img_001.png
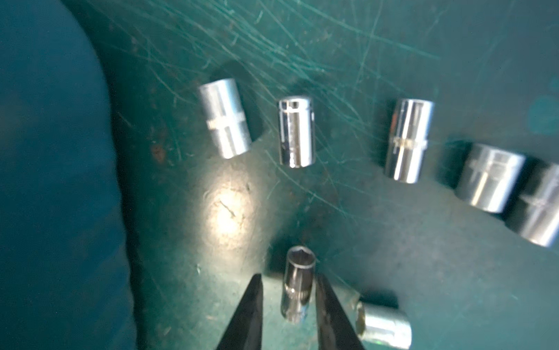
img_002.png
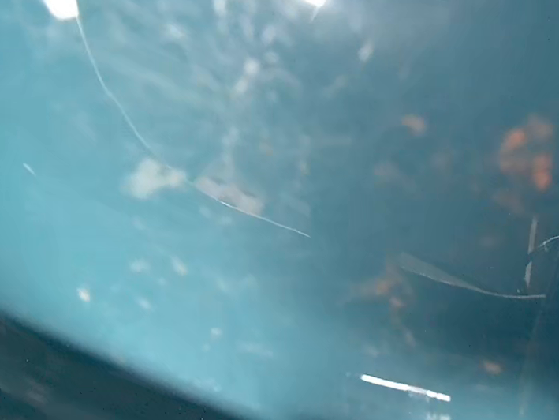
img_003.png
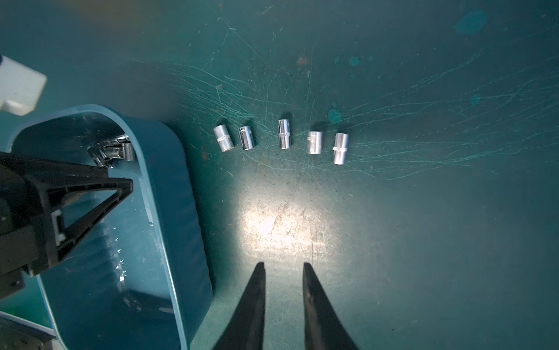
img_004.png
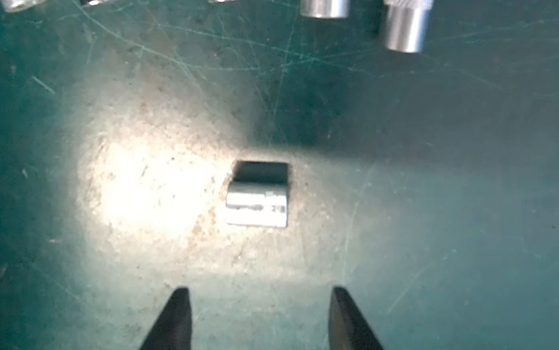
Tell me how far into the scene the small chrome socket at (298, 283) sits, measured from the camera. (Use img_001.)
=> about 3.6 in
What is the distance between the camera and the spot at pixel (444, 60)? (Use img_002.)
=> about 1.8 in
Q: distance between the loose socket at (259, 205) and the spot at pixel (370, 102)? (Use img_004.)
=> about 1.8 in
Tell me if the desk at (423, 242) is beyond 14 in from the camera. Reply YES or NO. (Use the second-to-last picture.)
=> NO
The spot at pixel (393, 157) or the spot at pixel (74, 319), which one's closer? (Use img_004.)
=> the spot at pixel (393, 157)
